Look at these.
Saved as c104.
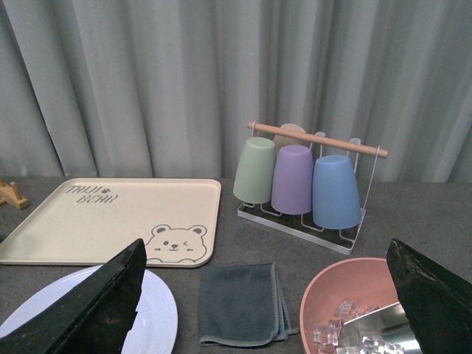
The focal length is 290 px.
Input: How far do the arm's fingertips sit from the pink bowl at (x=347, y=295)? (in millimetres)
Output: 335 mm.
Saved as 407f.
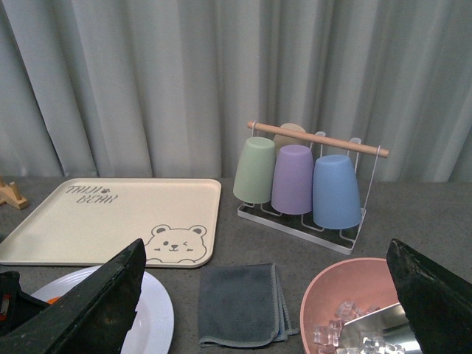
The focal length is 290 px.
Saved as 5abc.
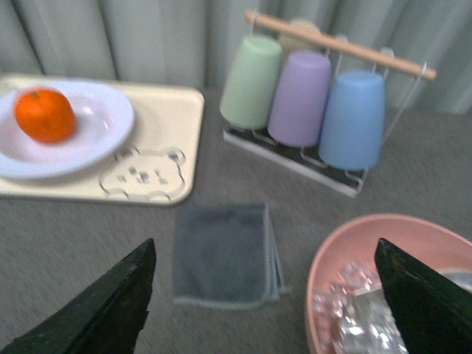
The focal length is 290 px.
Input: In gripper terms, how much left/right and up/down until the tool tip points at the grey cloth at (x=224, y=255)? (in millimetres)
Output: Left by 23 mm, then down by 179 mm.
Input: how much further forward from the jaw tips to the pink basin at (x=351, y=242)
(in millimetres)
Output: 150 mm.
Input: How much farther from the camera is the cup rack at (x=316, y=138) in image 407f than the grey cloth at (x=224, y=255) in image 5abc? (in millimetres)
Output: 169 mm.
